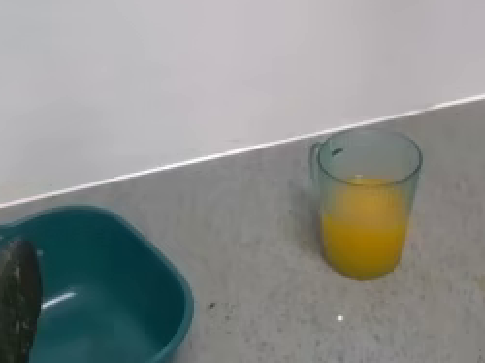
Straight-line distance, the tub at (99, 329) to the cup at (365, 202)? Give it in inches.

9.8in

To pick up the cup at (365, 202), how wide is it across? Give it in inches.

3.0in

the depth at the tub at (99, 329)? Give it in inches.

21.5in

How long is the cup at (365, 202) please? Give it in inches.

5.1in

